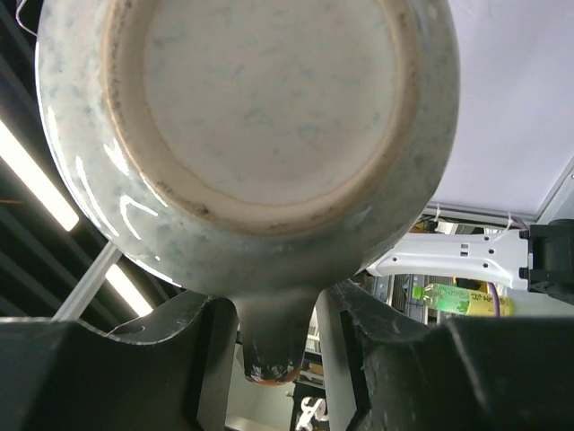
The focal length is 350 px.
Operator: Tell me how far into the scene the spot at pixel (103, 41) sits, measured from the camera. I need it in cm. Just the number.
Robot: 6.4
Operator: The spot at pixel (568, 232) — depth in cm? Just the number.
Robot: 38.8
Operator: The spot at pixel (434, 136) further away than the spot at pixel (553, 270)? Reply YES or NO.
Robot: NO
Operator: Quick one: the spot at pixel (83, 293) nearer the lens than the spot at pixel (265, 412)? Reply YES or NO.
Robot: YES
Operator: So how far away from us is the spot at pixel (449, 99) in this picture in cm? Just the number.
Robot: 7.5
